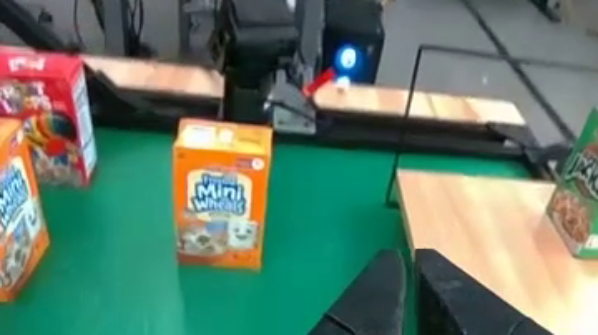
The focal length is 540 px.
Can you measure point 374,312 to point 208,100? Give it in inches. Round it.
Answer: About 26 in apart.
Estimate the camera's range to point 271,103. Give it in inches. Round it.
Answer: Approximately 26 in.
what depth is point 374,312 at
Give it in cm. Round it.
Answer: Looks like 8 cm.
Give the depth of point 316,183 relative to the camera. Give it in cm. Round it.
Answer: 60 cm, roughly.
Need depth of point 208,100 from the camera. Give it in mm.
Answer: It's about 707 mm away.
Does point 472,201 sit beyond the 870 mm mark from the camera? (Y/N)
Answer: N
